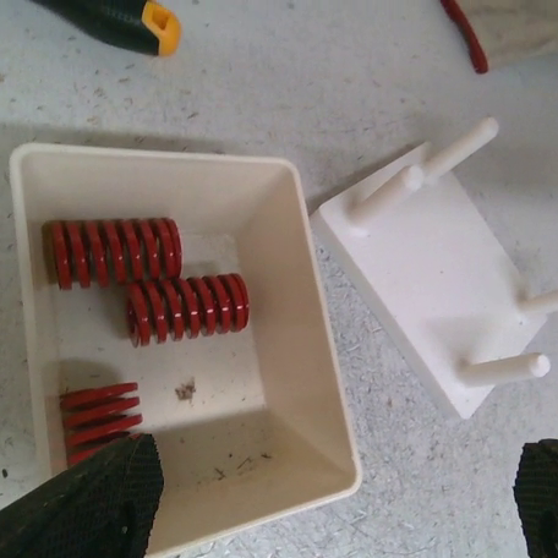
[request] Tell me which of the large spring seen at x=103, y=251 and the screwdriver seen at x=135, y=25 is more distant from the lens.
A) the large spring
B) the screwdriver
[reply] B
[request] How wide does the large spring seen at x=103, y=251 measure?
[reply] 0.028 meters
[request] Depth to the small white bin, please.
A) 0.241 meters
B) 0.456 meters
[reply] A
